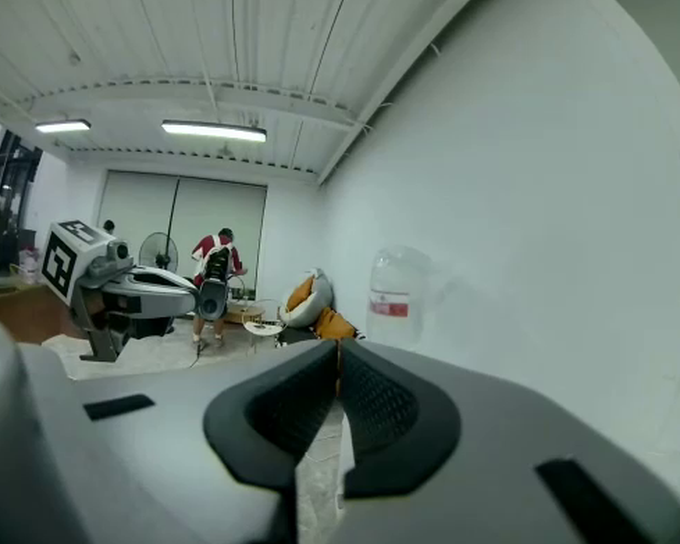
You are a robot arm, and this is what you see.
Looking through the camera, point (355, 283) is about 2.2 m away.
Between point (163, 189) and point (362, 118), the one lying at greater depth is point (163, 189).
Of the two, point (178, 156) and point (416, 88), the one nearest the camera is point (416, 88).
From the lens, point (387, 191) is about 1.7 m away.
